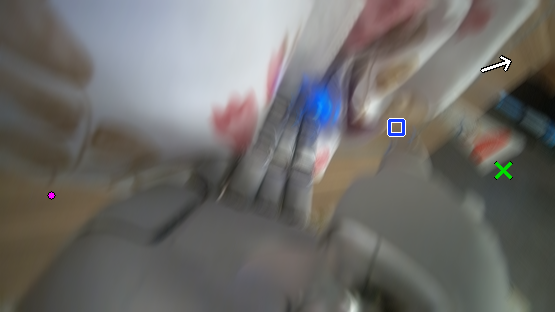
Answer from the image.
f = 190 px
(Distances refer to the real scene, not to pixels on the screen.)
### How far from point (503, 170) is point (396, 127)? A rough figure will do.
62 in.

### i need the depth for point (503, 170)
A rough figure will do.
48 in.

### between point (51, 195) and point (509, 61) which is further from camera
Point (509, 61).

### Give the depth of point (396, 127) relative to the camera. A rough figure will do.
10 in.

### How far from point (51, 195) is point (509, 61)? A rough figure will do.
19 in.

